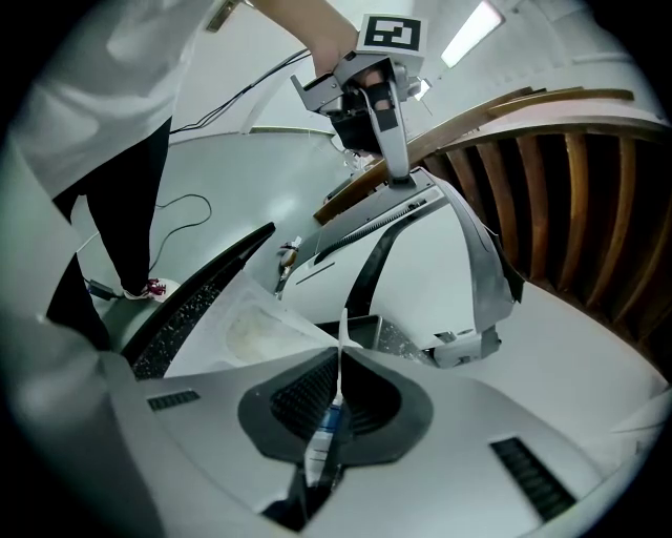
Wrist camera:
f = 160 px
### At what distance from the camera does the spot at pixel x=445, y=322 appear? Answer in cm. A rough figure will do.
37

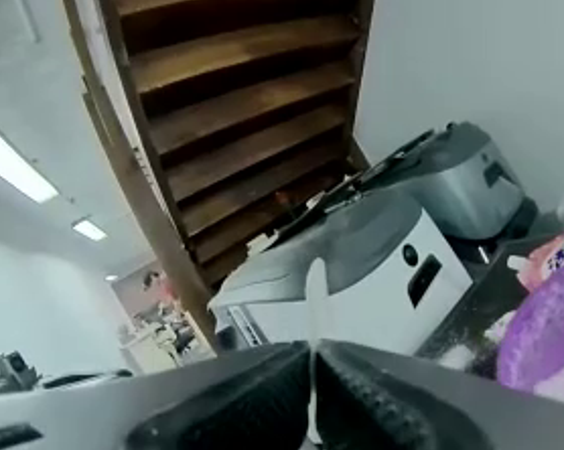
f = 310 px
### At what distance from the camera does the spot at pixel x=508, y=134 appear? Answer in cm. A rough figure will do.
114

